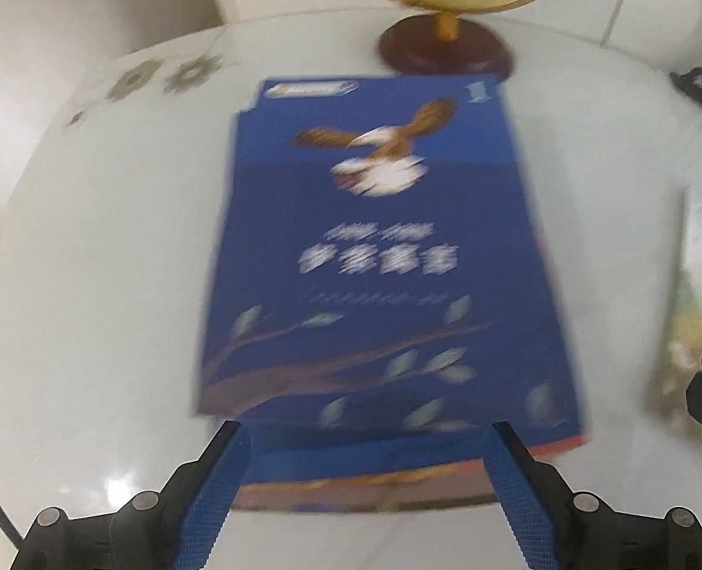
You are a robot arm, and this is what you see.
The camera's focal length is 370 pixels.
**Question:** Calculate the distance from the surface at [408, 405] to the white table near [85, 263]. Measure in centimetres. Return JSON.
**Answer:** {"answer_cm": 29.5}

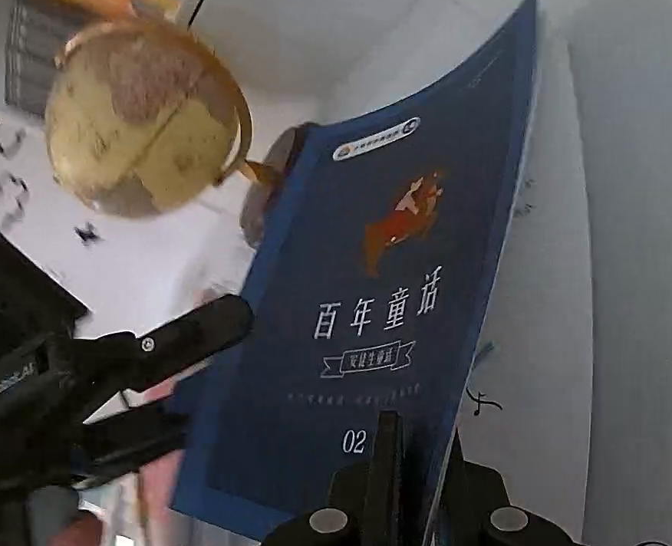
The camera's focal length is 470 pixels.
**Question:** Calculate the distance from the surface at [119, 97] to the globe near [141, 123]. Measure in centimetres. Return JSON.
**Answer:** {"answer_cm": 2.9}

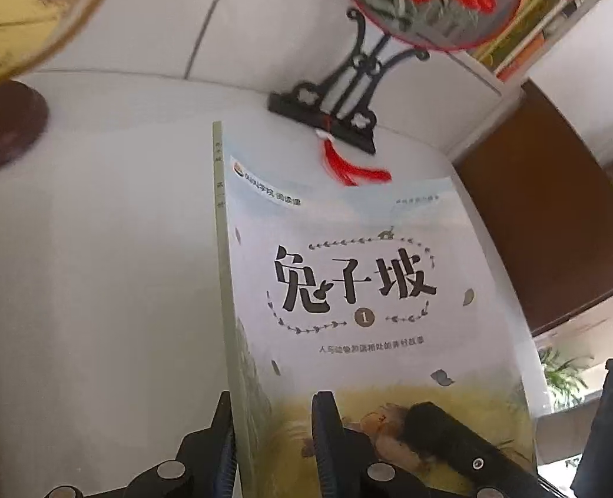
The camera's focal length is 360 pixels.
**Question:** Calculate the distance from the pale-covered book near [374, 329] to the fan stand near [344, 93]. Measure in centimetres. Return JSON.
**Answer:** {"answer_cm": 35.2}

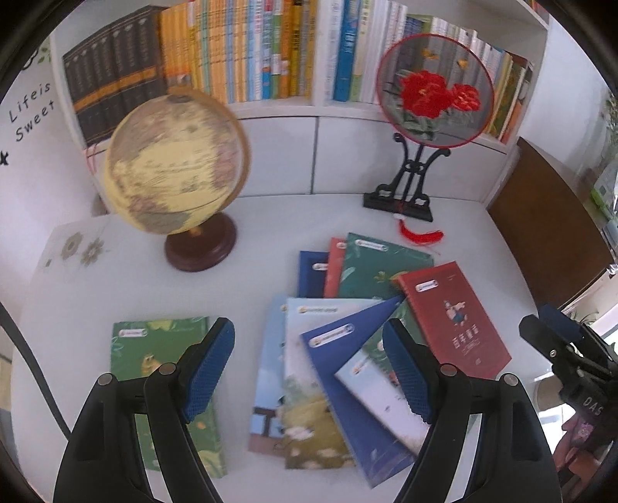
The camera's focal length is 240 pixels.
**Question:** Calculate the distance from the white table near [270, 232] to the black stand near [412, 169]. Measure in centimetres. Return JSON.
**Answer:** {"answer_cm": 29.0}

